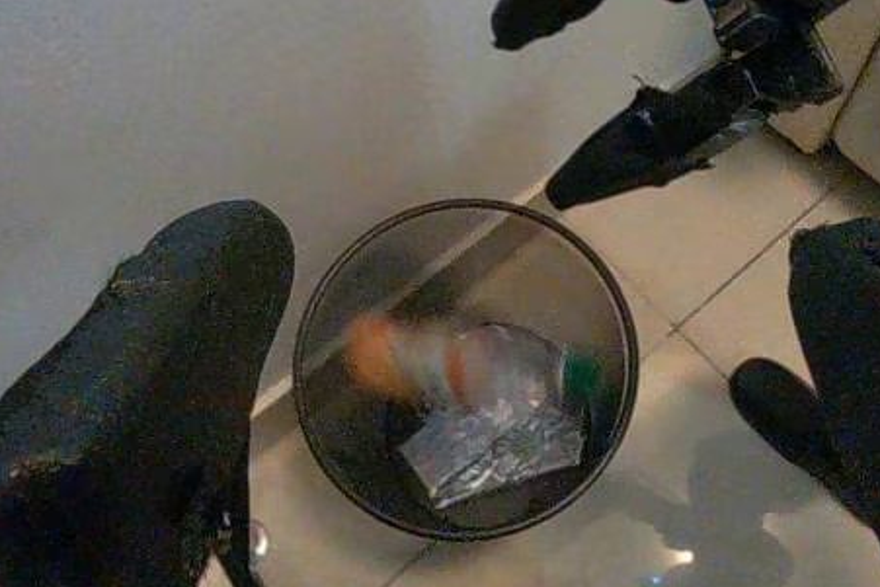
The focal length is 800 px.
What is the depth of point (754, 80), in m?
0.204
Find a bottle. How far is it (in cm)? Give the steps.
Position in the image: (494, 365)
Endpoints: (468, 408), (473, 329)
Span in the image = √((473 − 468)² + (408 − 329)²) = 79 px
Physical span ≈ 7.5 cm
Distance from the camera = focal length × physical span ÷ span in the image = 800 × 7.5 ÷ 79 = 75.9 cm
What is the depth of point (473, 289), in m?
0.760
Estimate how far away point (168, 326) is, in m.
0.069
